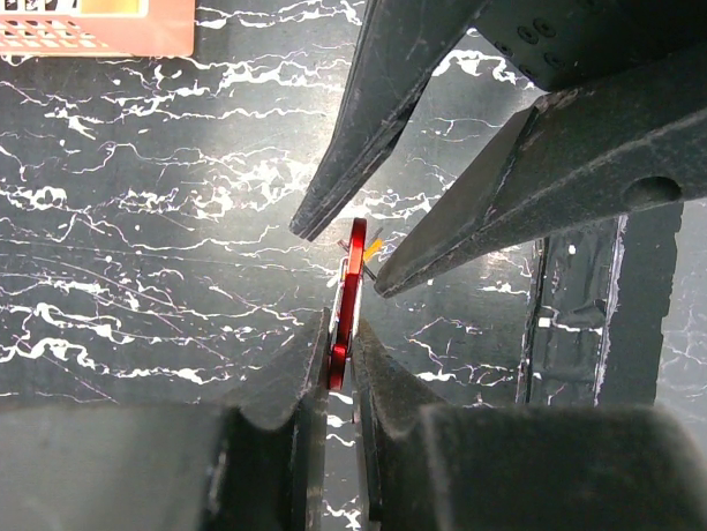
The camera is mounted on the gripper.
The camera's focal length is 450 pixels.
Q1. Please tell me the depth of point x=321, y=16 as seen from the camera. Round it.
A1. 45 centimeters

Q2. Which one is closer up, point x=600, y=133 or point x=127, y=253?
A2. point x=600, y=133

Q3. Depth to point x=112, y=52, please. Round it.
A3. 46 centimeters

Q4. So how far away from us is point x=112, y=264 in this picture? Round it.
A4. 49 centimeters

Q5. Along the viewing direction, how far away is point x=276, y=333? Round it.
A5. 47 centimeters

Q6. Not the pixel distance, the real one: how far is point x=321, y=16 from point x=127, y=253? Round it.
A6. 32 centimeters

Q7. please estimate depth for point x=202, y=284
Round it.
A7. 48 centimeters

